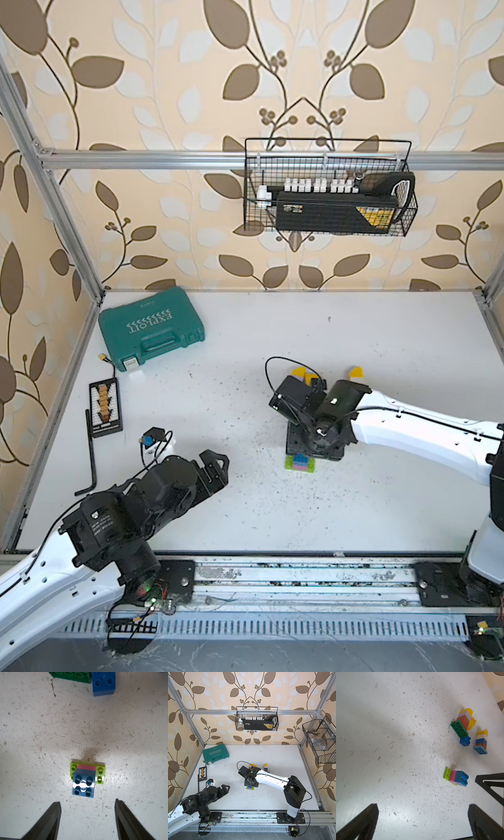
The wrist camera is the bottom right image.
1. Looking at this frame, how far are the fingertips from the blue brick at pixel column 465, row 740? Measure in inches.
11.5 inches
